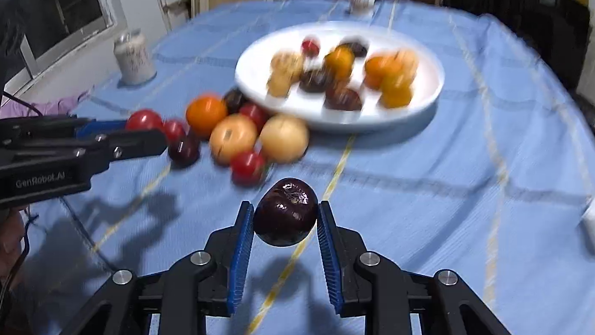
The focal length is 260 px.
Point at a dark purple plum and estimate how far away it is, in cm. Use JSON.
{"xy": [285, 211], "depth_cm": 10.9}
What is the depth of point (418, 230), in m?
0.167
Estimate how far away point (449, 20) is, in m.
0.518
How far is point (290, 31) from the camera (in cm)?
38.9
